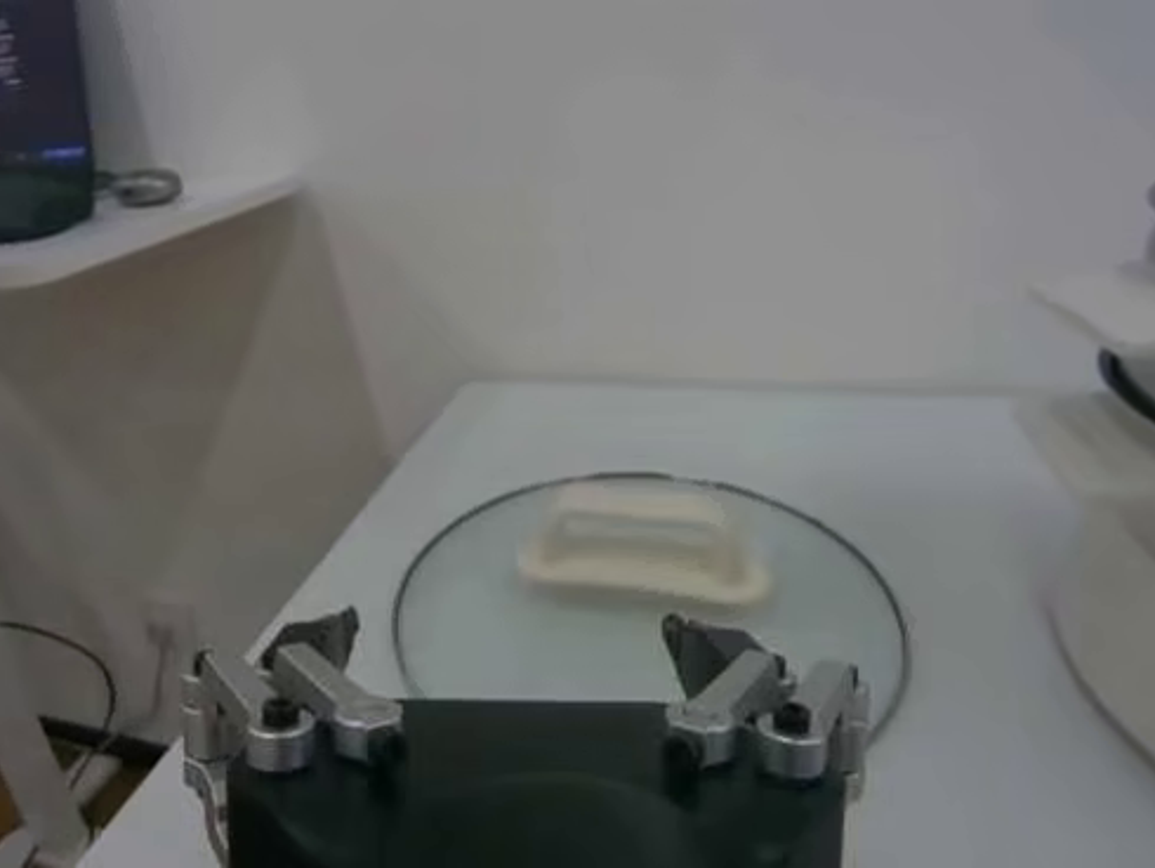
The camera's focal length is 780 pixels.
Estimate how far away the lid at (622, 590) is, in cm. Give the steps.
Actual size ≈ 28.4 cm
Opposite edges: (406, 575), (900, 610)
Size in the image = √((900 − 406)² + (610 − 575)²) = 495 px
Depth = focal length × actual size ÷ size in the image = 780 × 28.4 ÷ 495 = 44.8 cm
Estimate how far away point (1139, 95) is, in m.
0.538
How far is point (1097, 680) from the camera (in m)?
0.342
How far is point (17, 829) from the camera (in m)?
1.217
